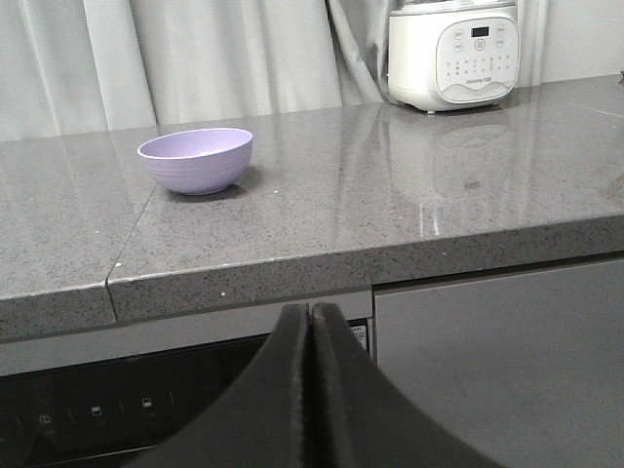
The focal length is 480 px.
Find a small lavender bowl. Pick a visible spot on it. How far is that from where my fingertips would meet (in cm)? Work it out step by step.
Where the fingertips would meet: at (312, 340), depth ≈ 12.0 cm
Small lavender bowl: at (200, 161), depth ≈ 52.1 cm
Forward = object depth - fingertip depth = 52.1 - 12.0 = 40.1 cm
Right of the fingertips ≈ -12.0 cm
Down from the fingertips ≈ -9.3 cm
Straight-line distance = √(forward² + right² + down²) = √(40.1² + (-12.0)² + (-9.3)²) = 42.9 cm
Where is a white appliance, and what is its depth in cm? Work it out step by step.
Pixel: (453, 54)
Edge pixels: (389, 56), (519, 56)
Size in pixels = 519 - 389 = 130 px
Actual size ≈ 22.3 cm
Depth = focal length · actual size / size in pixels = 480 · 22.3 / 130 = 82.3 cm
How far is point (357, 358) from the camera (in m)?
0.09
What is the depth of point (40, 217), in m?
0.55
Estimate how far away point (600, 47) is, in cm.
104.8
